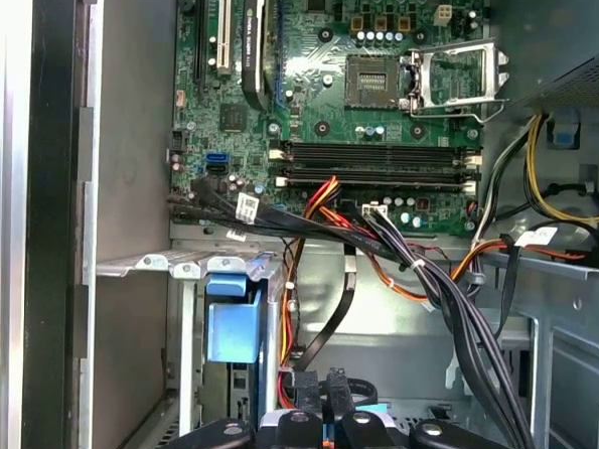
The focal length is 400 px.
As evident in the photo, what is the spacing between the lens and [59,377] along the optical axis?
164mm

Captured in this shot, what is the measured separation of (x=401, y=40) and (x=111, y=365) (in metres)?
0.31

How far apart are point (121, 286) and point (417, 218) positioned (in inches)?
8.43

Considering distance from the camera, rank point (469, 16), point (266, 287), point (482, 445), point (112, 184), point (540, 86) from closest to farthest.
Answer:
1. point (482, 445)
2. point (266, 287)
3. point (112, 184)
4. point (540, 86)
5. point (469, 16)

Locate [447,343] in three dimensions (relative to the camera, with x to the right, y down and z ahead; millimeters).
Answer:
(123, 99, 333)

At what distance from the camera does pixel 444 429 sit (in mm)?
104

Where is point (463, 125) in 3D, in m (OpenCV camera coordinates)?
(0.128, -0.077, 0.311)

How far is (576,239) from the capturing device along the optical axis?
291mm

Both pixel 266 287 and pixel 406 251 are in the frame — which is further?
pixel 406 251

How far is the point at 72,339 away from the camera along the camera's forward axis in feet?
0.55

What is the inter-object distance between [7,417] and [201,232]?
9.49 inches

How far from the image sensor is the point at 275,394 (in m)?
0.19

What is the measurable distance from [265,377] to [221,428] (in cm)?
8.5

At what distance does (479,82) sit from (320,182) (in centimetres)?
14.2

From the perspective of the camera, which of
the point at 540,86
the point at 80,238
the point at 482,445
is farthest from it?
the point at 540,86

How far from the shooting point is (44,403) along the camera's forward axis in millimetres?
164

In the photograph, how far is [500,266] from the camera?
0.27 m

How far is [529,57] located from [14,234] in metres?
0.42

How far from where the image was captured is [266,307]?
19.2cm

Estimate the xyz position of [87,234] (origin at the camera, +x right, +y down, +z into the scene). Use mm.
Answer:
(-91, 4, 170)

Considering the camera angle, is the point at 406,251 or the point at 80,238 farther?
the point at 406,251

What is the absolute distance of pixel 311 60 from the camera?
12.43 inches
